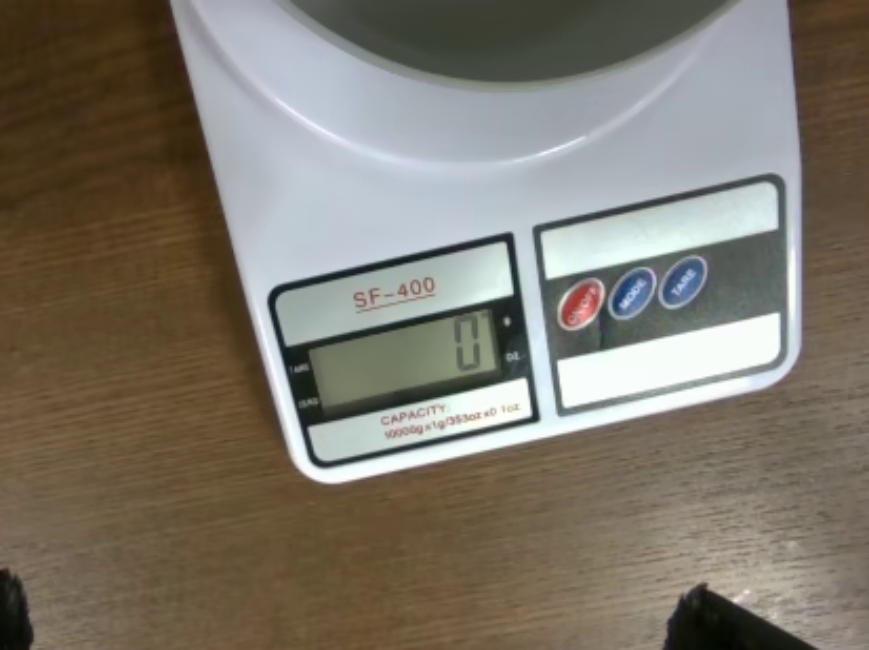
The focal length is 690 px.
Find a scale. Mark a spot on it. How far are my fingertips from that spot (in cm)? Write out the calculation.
Where the fingertips would meet: pixel (355, 621), depth ≈ 9.5 cm
Scale: pixel (508, 167), depth ≈ 17.7 cm
Ahead = object depth − fingertip depth = 17.7 − 9.5 = 8.2 cm
Right of the fingertips ≈ 3.9 cm
Down from the fingertips ≈ -8.9 cm
Straight-line distance = √(ahead² + right² + down²) = √(8.2² + 3.9² + (-8.9)²) = 12.7 cm
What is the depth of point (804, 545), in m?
0.23
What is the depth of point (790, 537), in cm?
22.5
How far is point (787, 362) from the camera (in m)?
0.20
